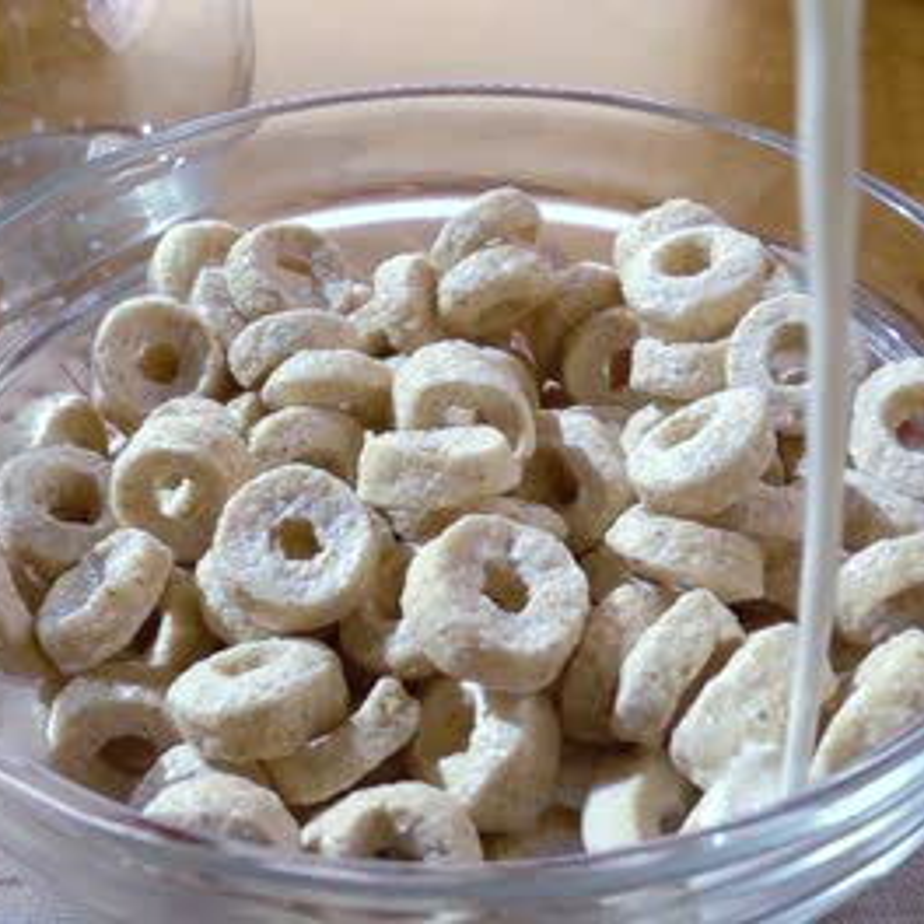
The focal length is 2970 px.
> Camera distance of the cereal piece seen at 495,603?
roughly 288 mm
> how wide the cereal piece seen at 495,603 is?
roughly 17 mm
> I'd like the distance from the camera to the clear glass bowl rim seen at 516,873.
roughly 248 mm
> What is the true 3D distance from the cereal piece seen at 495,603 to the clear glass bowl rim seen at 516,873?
roughly 45 mm
